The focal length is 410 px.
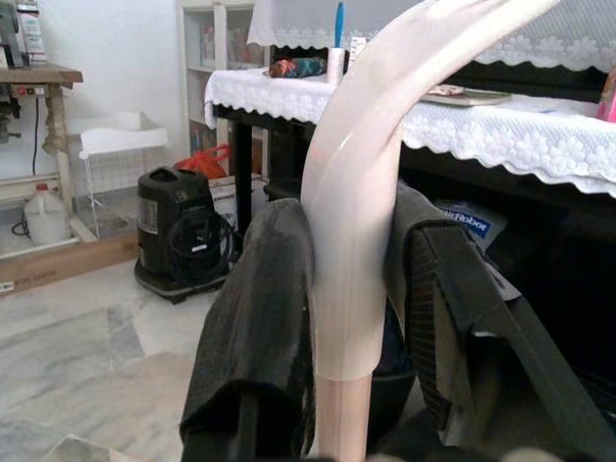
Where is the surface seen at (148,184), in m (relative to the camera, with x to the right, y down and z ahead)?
(-0.526, -0.156, 1.340)

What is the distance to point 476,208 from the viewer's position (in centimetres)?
96.1

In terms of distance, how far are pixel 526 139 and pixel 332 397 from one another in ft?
2.742

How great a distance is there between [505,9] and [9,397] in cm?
130.3

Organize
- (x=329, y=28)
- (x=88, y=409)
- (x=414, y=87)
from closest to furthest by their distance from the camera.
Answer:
(x=414, y=87), (x=88, y=409), (x=329, y=28)

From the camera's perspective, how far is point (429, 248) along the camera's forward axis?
0.072 m

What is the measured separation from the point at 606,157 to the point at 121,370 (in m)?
1.218

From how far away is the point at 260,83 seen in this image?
1.245 m

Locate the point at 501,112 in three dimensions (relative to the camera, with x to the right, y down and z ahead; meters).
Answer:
(0.394, -0.241, 0.823)

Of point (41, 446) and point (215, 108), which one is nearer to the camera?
point (41, 446)

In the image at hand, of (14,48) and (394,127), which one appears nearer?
(394,127)

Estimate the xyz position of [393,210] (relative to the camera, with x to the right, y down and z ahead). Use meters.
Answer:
(0.018, -0.005, 0.088)

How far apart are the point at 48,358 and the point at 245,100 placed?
0.949 meters

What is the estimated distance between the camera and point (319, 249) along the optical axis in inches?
3.42

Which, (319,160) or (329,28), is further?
(329,28)

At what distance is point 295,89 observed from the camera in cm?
116.1

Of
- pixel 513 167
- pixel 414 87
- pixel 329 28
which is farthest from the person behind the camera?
pixel 329 28

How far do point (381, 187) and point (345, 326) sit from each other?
0.122 ft

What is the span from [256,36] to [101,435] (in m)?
1.328

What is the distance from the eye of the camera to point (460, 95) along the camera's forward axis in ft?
2.974

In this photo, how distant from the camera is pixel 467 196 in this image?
1003 mm

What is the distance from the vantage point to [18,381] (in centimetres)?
105.4

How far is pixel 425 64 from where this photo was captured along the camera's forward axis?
0.219ft
